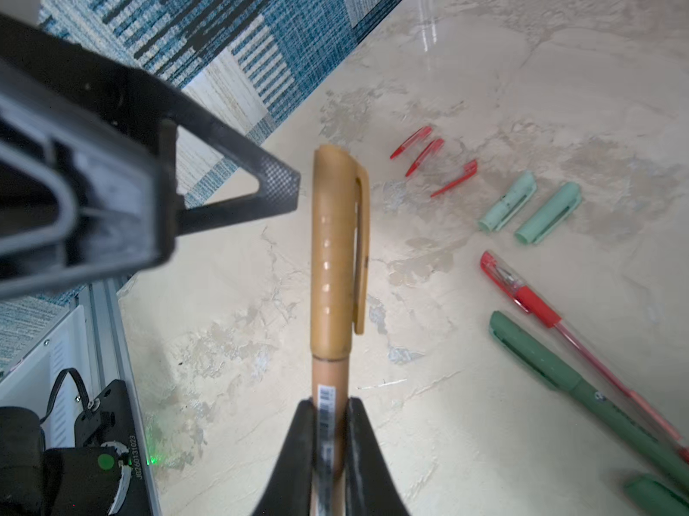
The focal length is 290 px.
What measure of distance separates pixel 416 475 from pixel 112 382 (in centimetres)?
35.1

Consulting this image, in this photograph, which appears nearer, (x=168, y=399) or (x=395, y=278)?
(x=395, y=278)

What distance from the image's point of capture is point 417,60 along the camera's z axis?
15.51 inches

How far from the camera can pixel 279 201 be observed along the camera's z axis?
11.2 cm

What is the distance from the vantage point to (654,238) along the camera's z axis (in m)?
0.21

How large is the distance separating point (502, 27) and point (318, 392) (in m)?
0.45

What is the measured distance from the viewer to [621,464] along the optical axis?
0.17m

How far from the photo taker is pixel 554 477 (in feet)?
0.59

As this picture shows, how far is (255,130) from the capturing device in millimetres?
506

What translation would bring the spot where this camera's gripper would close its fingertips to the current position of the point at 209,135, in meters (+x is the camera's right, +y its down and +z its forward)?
(-0.047, -0.094, 0.015)

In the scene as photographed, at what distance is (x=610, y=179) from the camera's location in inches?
9.43

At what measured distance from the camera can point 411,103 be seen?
36.2 centimetres

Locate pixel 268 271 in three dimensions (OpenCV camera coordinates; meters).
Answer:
(-0.088, 0.014, 0.331)

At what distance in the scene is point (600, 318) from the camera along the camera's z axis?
0.20 m

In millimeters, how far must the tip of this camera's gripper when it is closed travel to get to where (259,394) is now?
202

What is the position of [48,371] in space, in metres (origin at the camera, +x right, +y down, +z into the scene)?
(-0.430, 0.155, 0.401)

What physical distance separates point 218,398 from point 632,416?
312mm

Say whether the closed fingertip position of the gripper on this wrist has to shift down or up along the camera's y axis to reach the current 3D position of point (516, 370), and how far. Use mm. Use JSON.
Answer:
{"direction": "down", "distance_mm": 23}

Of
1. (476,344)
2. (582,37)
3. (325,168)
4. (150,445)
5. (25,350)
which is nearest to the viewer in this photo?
(325,168)

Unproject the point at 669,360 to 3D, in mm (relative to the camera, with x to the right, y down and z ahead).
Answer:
(192, 56, 184)

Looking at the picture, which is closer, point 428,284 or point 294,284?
point 428,284

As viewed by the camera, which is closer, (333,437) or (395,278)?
(333,437)

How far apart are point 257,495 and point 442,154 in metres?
0.34

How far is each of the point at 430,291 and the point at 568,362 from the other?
0.10 meters

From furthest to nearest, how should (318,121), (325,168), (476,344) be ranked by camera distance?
1. (318,121)
2. (476,344)
3. (325,168)

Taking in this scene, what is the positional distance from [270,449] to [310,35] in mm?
555

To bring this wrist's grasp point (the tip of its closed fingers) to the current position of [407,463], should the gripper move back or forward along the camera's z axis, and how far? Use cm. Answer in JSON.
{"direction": "forward", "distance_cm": 11.2}
